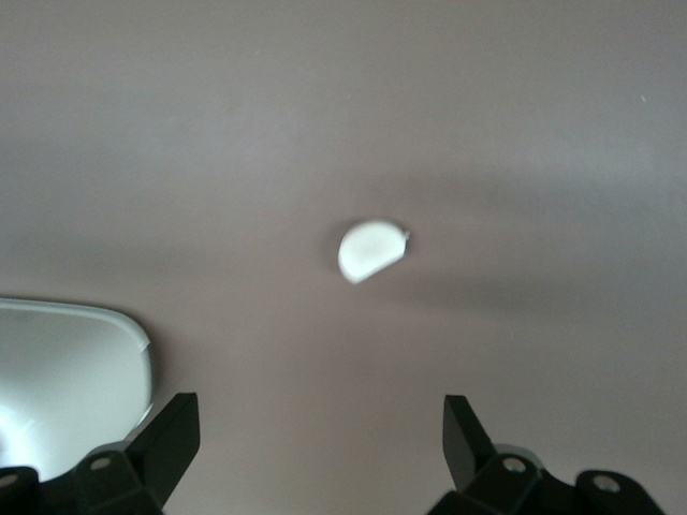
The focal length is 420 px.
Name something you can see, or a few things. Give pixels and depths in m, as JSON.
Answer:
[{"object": "bun", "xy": [374, 248], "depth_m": 0.380}]

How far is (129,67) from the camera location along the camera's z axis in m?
0.372

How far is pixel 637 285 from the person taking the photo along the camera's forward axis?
400 mm

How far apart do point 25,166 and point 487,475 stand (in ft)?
1.561

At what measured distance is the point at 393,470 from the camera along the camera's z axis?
0.458 m

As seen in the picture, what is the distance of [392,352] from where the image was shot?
1.399 ft

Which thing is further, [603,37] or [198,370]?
[198,370]

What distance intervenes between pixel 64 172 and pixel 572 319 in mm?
516

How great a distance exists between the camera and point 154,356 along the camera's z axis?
0.438 metres

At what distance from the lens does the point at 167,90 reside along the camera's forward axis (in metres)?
0.376

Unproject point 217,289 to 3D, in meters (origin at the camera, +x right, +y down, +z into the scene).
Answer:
(-0.130, 0.027, 0.418)

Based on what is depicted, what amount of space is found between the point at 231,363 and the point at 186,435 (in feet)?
1.002

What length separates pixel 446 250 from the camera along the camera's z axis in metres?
0.400

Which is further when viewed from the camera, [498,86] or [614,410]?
[614,410]

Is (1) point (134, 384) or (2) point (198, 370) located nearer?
(1) point (134, 384)

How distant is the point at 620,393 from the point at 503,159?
0.898ft

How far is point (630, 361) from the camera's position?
16.47 inches

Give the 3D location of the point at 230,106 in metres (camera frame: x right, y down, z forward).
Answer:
(-0.106, -0.141, 0.377)
